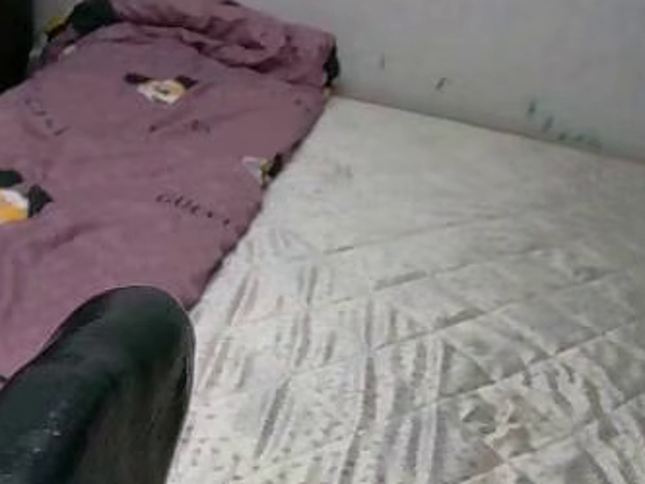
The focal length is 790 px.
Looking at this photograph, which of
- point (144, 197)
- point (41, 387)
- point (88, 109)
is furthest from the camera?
point (88, 109)

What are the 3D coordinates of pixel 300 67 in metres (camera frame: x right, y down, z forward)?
(-0.037, -0.304, 1.419)

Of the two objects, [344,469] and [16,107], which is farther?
[16,107]

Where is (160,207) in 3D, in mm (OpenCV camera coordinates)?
(-188, -39, 948)

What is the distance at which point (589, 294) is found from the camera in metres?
0.983

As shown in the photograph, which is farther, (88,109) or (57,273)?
(88,109)

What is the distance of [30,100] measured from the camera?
1.159 m

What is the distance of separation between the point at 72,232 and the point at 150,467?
2.695ft

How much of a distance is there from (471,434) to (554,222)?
0.554m

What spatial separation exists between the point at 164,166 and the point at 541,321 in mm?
516

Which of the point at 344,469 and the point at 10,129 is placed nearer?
the point at 344,469

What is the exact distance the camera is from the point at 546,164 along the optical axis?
1392mm

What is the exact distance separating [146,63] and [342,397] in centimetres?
83.8

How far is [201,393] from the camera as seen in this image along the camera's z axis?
701mm

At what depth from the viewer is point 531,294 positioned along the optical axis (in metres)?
0.957

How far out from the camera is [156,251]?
2.838ft

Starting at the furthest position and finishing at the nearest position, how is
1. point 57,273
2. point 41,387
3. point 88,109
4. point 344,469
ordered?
point 88,109 > point 57,273 > point 344,469 > point 41,387

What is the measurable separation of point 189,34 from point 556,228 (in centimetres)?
73.7

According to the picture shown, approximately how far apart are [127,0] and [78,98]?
333 millimetres

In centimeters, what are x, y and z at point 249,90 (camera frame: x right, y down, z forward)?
(-11.9, -24.9, 134.8)

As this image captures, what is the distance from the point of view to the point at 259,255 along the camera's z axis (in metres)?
0.933

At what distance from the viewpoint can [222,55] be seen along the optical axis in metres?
1.438

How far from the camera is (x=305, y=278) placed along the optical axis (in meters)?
0.905
